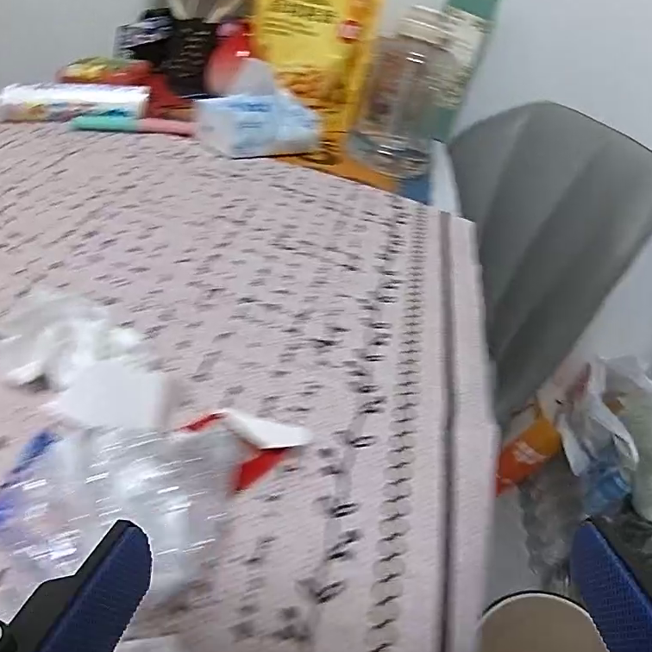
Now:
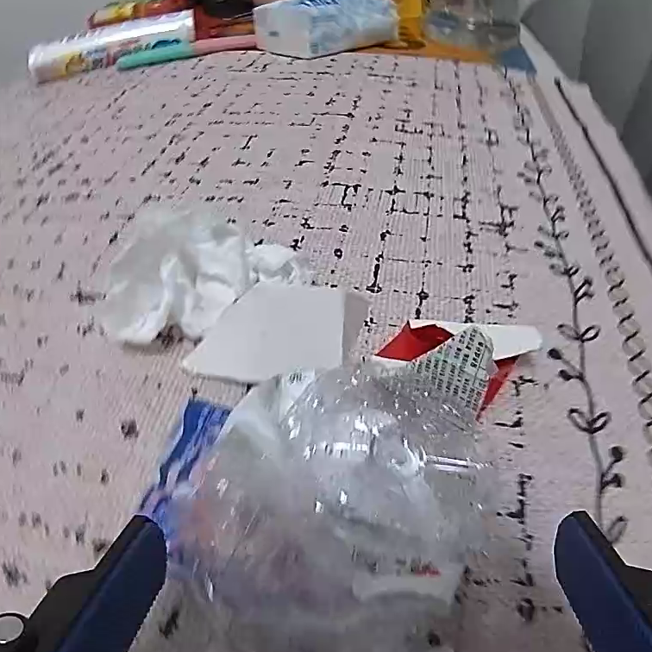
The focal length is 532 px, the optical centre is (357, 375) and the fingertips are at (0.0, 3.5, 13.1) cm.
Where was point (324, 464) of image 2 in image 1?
[112, 491]
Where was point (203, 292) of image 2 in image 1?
[71, 357]
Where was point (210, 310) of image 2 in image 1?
[73, 371]
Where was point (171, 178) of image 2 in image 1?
[79, 251]
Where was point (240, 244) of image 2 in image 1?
[105, 325]
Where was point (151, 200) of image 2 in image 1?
[59, 267]
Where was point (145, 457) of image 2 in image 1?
[4, 464]
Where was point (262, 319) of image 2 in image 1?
[103, 386]
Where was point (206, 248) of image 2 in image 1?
[79, 324]
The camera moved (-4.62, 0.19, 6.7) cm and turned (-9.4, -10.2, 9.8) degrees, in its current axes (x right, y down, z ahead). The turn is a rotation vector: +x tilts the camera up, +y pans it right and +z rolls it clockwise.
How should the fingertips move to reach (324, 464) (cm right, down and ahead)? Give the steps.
Same point in image 1: (112, 491)
Lens distortion: too large to triangulate
Depth ≈ 12.0 cm
Right of the camera = (x - centre x) · depth / focal length = (324 - 357) · 12.0 / 532 = -0.7 cm
Down from the camera = (y - centre y) · depth / focal length = (464 - 375) · 12.0 / 532 = 2.0 cm
From the fingertips = (right, down, depth) - fingertips = (-0.7, 2.0, 12.0) - (0.0, 3.5, 13.1) = (-0.7, -1.5, -1.1) cm
Between the fingers? maybe
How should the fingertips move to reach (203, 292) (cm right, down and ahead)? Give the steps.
Same point in image 1: (71, 357)
Lens distortion: too large to triangulate
Depth ≈ 19.2 cm
Right of the camera ≈ -5.8 cm
Down from the camera ≈ -3.1 cm
From the fingertips = (right, down, depth) - fingertips = (-5.8, -3.1, 19.2) - (0.0, 3.5, 13.1) = (-5.8, -6.6, 6.1) cm
Between the fingers? no
